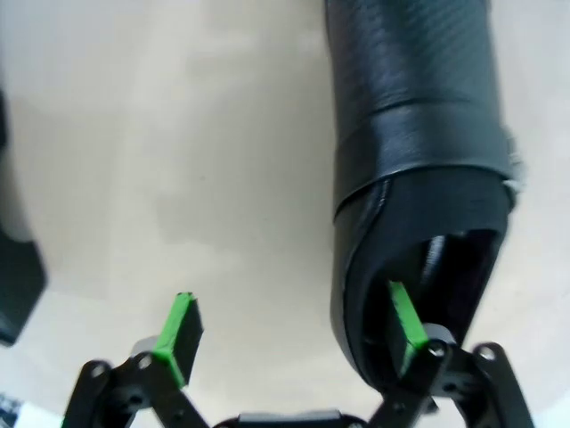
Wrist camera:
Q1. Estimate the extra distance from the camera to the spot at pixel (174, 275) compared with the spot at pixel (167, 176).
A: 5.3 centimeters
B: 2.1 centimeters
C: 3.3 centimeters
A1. C

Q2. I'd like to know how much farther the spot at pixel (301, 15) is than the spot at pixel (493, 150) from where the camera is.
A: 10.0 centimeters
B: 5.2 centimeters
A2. B

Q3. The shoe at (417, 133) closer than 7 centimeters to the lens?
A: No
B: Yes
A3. A

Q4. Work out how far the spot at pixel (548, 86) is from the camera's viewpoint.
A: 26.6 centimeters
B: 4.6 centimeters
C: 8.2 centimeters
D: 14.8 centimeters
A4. D

